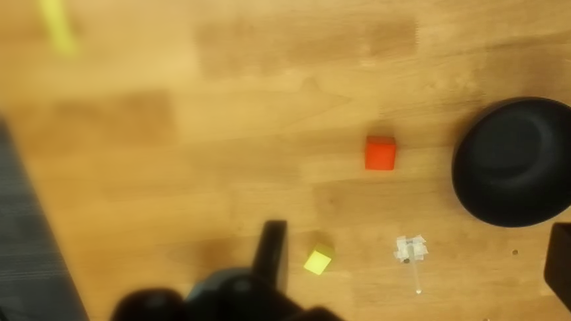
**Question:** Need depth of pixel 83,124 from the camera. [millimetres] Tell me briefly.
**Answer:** I'd say 679 mm.

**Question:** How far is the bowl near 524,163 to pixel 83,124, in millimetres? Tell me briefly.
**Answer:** Somewhere around 594 mm.

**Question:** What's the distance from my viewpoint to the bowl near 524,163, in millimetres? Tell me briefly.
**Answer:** Depth: 627 mm.

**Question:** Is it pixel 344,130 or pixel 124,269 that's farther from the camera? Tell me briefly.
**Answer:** Pixel 124,269, it's more distant.

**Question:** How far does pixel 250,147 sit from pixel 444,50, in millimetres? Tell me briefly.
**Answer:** 281 mm

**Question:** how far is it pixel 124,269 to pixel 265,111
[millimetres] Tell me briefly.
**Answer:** It comes to 348 mm.

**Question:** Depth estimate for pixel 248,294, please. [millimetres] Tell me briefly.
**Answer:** 111 mm or so.

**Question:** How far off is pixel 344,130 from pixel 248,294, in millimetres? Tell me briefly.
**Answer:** Estimated: 543 mm.

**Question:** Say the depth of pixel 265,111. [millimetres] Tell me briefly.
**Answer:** Looks like 644 mm.

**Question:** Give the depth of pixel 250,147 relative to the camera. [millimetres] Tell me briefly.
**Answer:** That's 667 mm.

